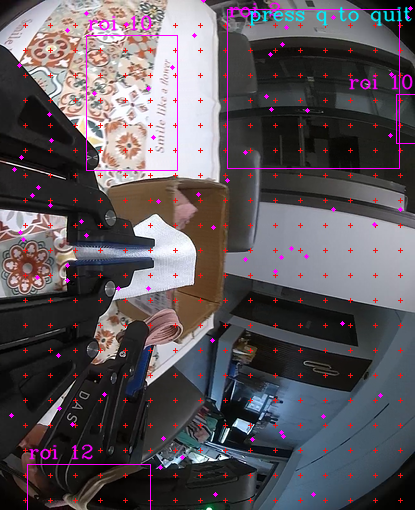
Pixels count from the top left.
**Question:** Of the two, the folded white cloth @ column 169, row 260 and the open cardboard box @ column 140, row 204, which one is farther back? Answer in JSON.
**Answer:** {"result": "open cardboard box"}

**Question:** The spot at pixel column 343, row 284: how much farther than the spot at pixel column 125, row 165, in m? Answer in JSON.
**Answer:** {"result_m": 0.751}

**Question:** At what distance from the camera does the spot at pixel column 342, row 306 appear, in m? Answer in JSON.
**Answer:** {"result_m": 2.703}

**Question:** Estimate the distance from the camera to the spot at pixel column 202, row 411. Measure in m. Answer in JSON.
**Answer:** {"result_m": 1.058}

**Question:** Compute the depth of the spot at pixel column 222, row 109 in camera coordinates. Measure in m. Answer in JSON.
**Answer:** {"result_m": 1.402}

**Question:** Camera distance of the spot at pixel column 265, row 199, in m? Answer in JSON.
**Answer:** {"result_m": 1.285}

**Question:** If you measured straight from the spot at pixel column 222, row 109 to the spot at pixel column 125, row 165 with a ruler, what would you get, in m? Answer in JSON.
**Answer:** {"result_m": 1.605}

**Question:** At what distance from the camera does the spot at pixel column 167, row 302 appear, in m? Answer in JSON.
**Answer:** {"result_m": 0.255}

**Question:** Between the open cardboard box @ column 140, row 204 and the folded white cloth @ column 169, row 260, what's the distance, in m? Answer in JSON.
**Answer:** {"result_m": 0.139}

